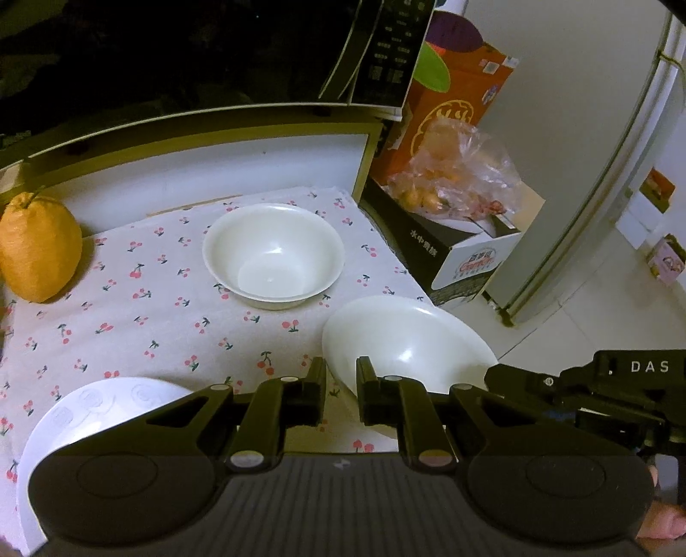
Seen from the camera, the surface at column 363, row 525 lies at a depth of 4 cm.
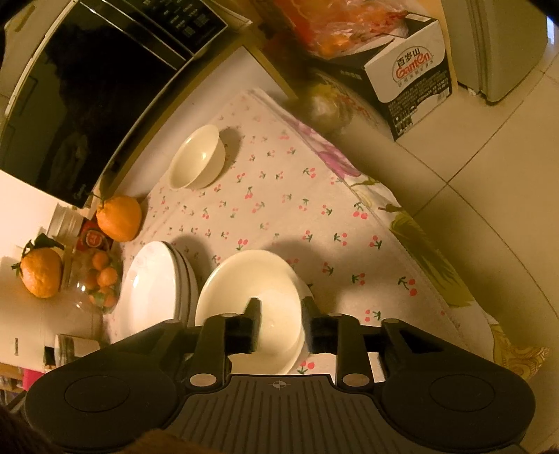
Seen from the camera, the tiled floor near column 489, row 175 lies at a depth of 42 cm.
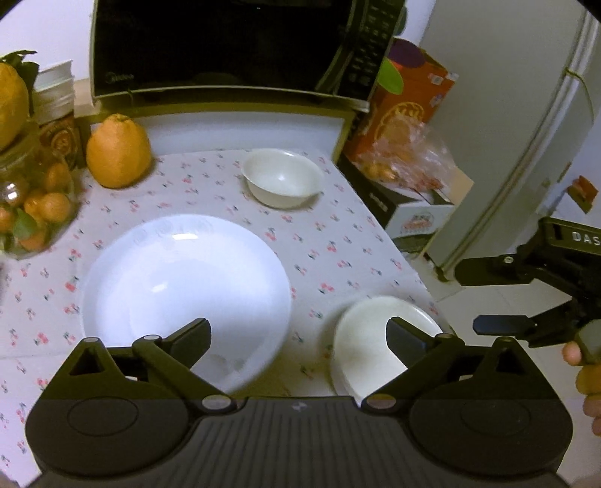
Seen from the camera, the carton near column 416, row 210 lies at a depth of 65 cm.
